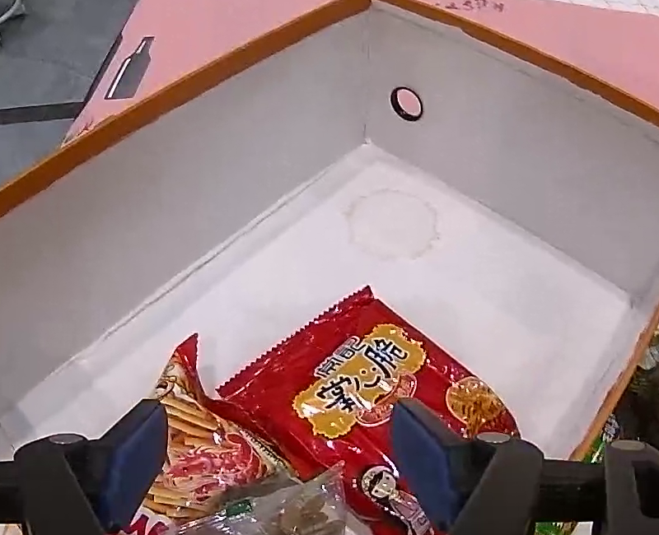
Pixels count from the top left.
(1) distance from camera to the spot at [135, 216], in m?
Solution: Approximately 0.276 m.
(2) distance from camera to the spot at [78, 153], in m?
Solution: Approximately 0.231 m.
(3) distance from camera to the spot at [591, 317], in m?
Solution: Approximately 0.317 m.
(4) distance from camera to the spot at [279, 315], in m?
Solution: Approximately 0.317 m.
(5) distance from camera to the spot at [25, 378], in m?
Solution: Approximately 0.271 m.
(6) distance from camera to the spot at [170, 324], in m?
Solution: Approximately 0.311 m.
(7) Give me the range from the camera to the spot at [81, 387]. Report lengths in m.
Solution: Its depth is about 0.284 m.
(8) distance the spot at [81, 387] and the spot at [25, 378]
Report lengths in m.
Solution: Best guess: 0.029 m.
